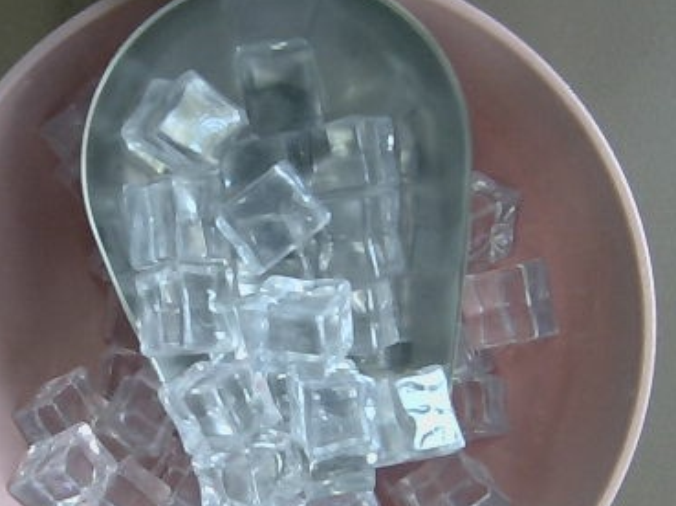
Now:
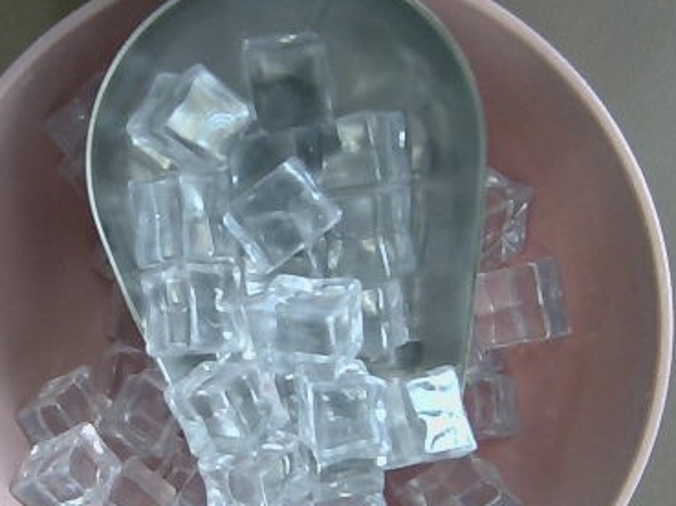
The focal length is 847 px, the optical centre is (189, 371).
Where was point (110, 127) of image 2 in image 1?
[105, 131]
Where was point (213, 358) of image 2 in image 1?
[206, 358]
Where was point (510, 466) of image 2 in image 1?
[499, 465]
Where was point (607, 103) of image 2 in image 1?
[594, 108]
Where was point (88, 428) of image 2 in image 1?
[85, 427]
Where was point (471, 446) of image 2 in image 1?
[459, 444]
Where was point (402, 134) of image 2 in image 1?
[390, 139]
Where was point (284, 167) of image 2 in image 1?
[275, 171]
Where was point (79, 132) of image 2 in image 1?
[75, 137]
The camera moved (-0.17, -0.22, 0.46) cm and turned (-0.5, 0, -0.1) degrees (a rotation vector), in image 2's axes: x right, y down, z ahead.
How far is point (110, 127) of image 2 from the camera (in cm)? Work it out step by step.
Same point in image 1: (105, 131)
Lens distortion: small
Without the rotation = (105, 131) rotated by (0.5, 0, 0.1) degrees = (105, 123)
Disparity in x = 105 - 110 = -5 px, too small to triangulate
Depth ≈ 21.4 cm
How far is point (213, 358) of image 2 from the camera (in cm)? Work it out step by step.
Same point in image 1: (206, 358)
Lens distortion: small
Without the rotation = (206, 358) rotated by (0.5, 0, 0.1) degrees = (206, 351)
Disparity in x = 206 - 213 = -7 px, too small to triangulate
Depth ≈ 23.4 cm
